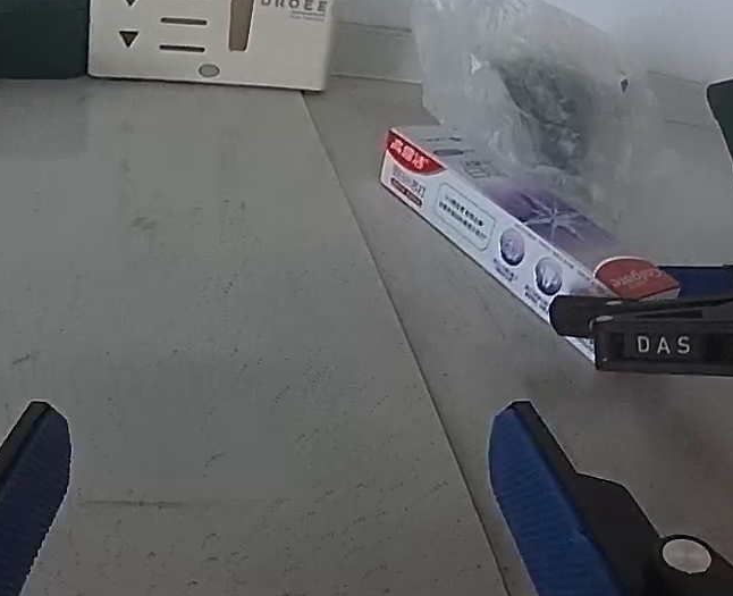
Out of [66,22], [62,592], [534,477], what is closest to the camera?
[534,477]

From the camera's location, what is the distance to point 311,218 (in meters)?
0.344

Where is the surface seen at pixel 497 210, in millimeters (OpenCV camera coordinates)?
(61, -40, 320)

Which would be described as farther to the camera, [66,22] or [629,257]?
[66,22]

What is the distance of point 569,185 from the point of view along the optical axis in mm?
359

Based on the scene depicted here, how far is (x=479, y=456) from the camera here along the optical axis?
226 mm

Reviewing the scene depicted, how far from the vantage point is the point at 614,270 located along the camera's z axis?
11.18 inches

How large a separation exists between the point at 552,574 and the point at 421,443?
0.136 metres

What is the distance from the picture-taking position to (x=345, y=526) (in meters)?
0.193

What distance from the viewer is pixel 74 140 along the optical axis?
37.9cm

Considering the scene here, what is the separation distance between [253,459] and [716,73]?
660 mm

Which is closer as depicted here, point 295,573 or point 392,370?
point 295,573

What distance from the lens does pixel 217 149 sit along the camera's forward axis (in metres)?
0.397

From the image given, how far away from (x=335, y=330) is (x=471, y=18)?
0.188 meters

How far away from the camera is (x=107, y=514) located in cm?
17.8

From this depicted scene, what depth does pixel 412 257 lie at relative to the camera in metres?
0.333

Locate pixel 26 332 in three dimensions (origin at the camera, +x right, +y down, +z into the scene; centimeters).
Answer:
(-12.3, 1.4, 23.3)

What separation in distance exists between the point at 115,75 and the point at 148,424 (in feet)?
1.160

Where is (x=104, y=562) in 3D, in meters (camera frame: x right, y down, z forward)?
(-0.066, 0.071, 0.165)

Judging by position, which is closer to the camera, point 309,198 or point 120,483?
point 120,483

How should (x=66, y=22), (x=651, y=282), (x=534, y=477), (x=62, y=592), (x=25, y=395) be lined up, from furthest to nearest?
(x=66, y=22)
(x=651, y=282)
(x=25, y=395)
(x=62, y=592)
(x=534, y=477)

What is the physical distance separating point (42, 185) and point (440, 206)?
20.5 centimetres

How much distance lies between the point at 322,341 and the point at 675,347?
12.9cm
